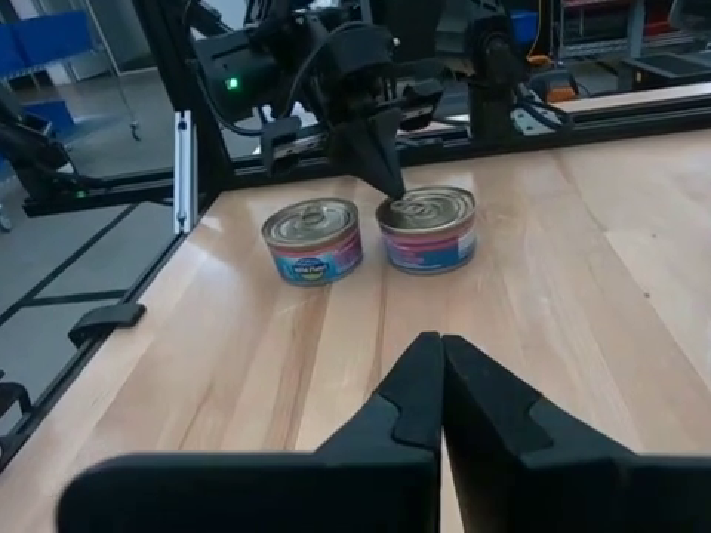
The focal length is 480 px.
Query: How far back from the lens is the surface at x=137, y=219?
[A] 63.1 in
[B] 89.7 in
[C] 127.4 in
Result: C
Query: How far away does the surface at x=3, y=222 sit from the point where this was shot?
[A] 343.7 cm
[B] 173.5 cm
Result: A
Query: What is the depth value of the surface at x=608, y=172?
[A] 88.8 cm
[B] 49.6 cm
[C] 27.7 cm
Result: B
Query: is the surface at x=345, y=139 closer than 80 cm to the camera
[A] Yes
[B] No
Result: A
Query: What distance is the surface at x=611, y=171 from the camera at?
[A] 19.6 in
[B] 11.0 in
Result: A
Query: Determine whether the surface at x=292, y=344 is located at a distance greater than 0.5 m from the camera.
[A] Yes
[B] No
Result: B
